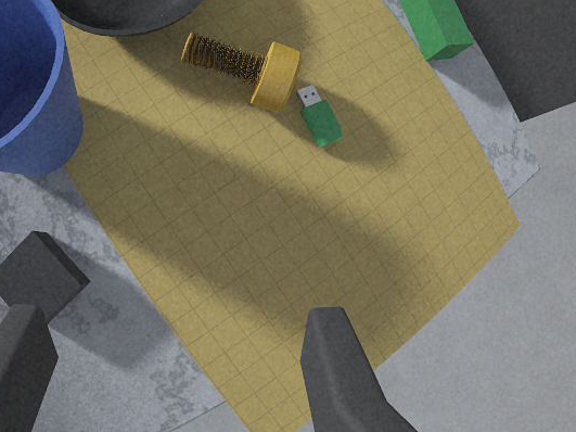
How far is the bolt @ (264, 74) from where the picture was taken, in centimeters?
20.5
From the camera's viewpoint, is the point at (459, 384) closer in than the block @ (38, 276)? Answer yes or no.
no
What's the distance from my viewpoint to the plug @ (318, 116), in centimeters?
23.9
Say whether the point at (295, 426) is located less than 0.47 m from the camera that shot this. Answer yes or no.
yes
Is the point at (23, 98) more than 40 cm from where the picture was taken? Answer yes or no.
no
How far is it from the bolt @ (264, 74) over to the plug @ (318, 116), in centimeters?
4.8
